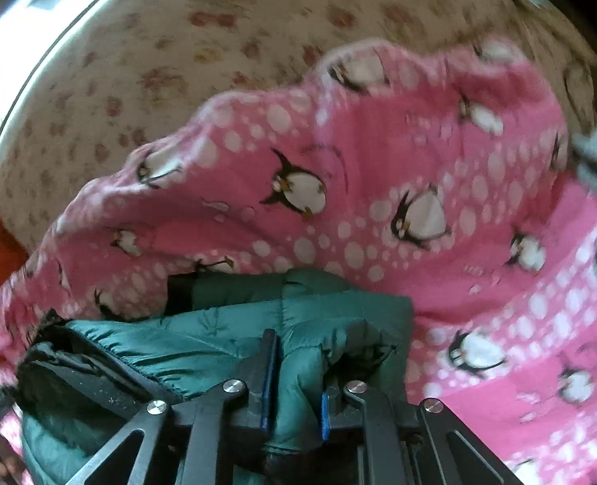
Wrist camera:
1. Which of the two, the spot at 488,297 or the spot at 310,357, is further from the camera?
The spot at 488,297.
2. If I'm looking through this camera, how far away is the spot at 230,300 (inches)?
7.8 inches.
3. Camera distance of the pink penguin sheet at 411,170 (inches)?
7.1 inches.
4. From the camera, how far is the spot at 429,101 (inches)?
6.7 inches.
